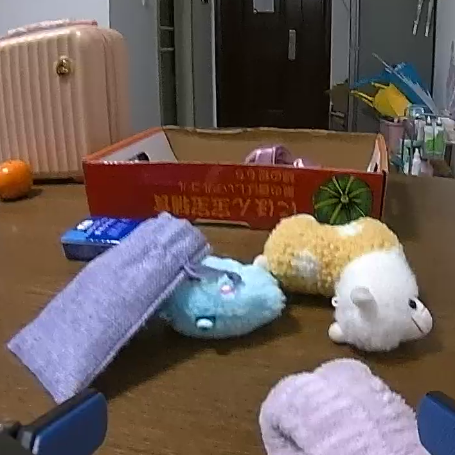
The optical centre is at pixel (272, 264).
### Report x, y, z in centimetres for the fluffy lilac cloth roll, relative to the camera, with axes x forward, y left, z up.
[17.9, -3.1, -6.7]

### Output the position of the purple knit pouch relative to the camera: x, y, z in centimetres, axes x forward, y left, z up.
[27.9, 9.1, -1.3]

